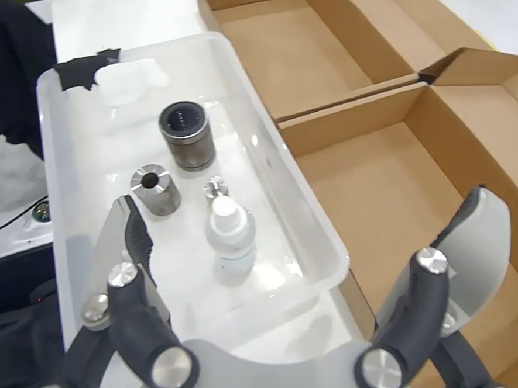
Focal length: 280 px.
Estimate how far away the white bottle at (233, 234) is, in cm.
21.1
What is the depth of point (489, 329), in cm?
27.9
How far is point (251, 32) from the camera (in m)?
0.47
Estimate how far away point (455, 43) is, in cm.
50.4
